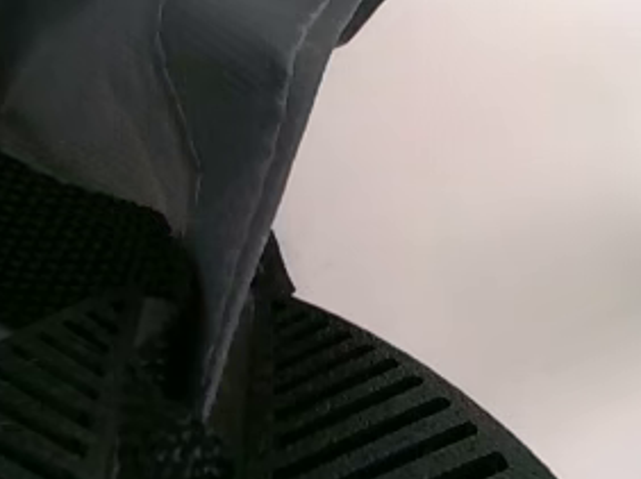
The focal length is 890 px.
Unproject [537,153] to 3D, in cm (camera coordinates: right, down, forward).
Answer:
(10.4, -4.2, 43.5)

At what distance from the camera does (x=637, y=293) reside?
0.439 m

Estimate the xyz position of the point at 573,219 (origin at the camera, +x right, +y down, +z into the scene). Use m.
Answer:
(0.121, -0.010, 0.434)

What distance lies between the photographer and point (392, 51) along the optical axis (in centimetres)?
41.1

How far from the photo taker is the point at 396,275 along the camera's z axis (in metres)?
0.378

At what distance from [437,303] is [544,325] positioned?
0.057 meters

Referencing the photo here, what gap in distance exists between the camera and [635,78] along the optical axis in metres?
0.482

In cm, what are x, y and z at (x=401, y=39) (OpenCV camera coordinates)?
(3.7, -9.3, 41.5)

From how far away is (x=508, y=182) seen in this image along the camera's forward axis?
42.1 cm

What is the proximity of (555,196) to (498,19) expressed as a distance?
9.4 cm

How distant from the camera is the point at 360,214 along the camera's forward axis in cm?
37.8

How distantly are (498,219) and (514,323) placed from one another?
0.159 feet

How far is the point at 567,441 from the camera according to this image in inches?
15.56

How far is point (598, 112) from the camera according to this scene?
18.18 inches

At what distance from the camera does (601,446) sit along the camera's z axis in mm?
403
